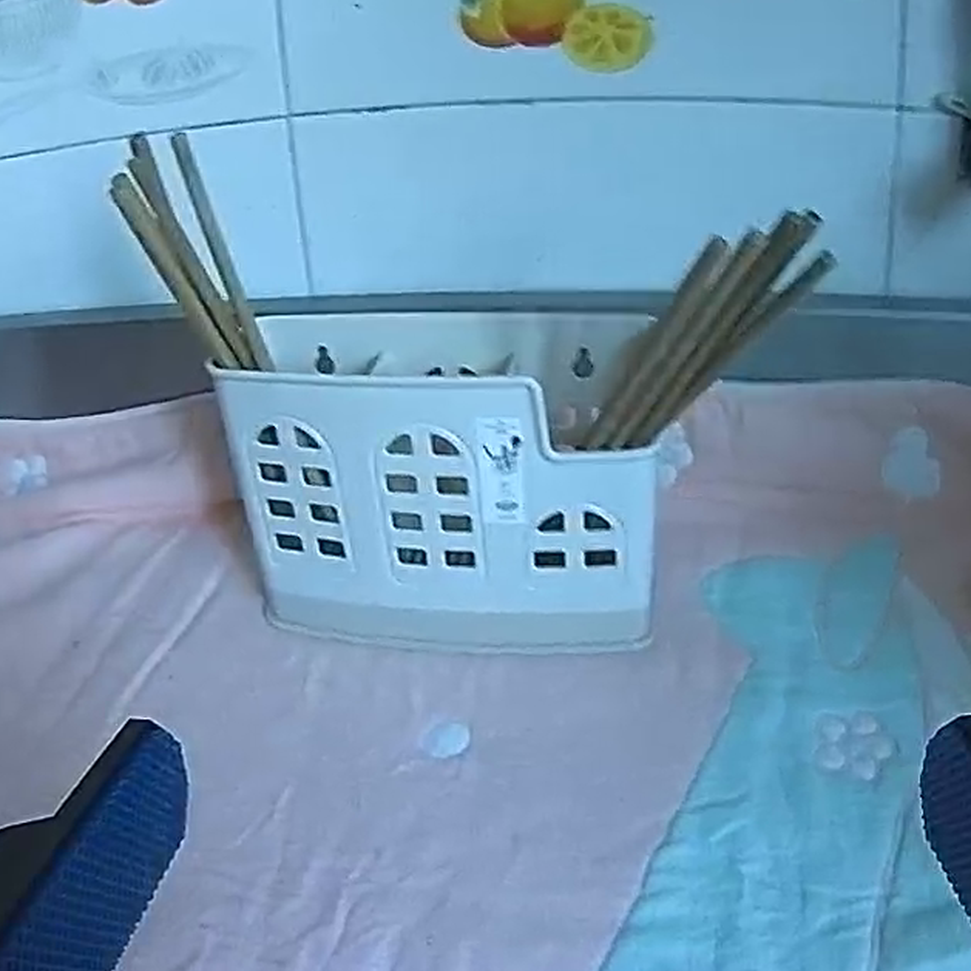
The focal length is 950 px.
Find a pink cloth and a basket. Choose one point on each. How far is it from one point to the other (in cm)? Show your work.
Pink cloth: pixel (408, 869), depth ≈ 33.3 cm
Basket: pixel (408, 493), depth ≈ 40.1 cm
Difference in the image plane ≈ 14.1 cm
Depth difference = 40.1 − 33.3 = 6.8 cm
Distance = √(difference in the image plane² + depth difference²) = √(14.1² + 6.8²) = 15.7 cm
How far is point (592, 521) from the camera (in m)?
0.404
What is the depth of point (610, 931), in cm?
30.7
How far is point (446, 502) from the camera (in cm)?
40.1
